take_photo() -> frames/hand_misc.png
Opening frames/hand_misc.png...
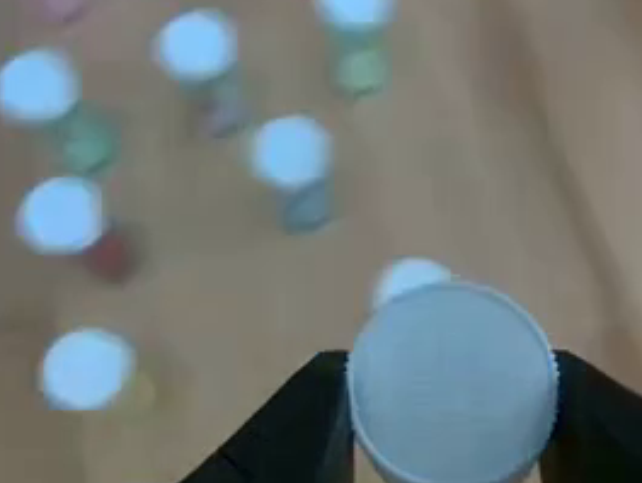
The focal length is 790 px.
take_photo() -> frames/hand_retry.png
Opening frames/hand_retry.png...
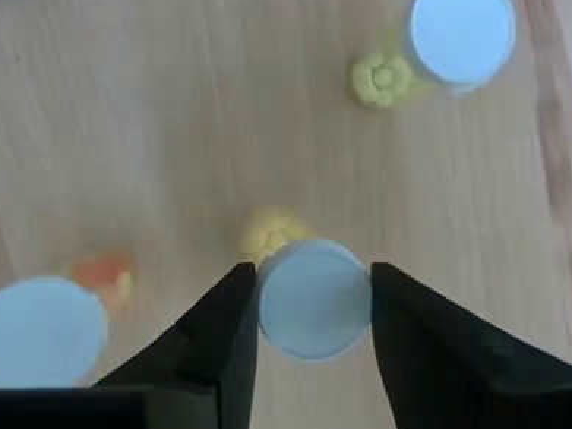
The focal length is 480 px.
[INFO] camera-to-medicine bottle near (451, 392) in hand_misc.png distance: 9.5 centimeters
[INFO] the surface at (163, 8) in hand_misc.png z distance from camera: 37.4 centimeters
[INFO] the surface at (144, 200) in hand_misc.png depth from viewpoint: 34.6 centimeters
